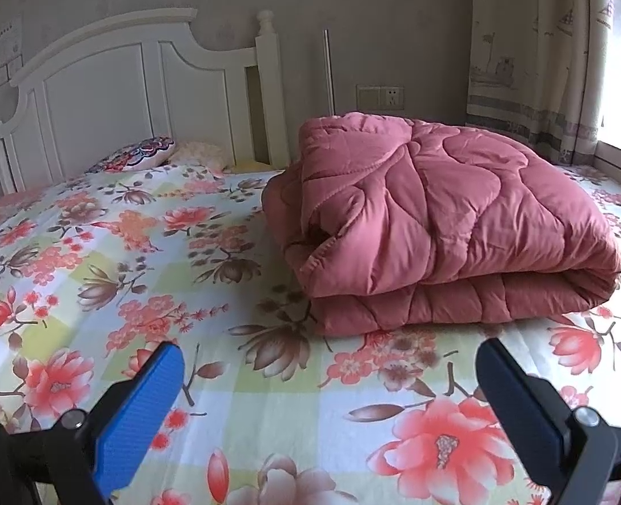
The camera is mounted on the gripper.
Question: The floral sheet @ (103,303) closer than the thick pink quilt @ (440,223)?
Answer: No

Question: The white headboard @ (132,98) closer than the spot at pixel (498,31)?
Answer: No

Question: The spot at pixel (338,480) closer than the spot at pixel (620,206)?
Answer: Yes

Question: The spot at pixel (144,144) closer than the spot at pixel (479,42)?
Answer: No

Question: The spot at pixel (180,267) closer than the spot at pixel (508,448)?
Answer: No

Question: need distance the white headboard @ (132,98) to the thick pink quilt @ (440,223)
(Unit: inches)
Answer: My estimate is 54.4 inches.

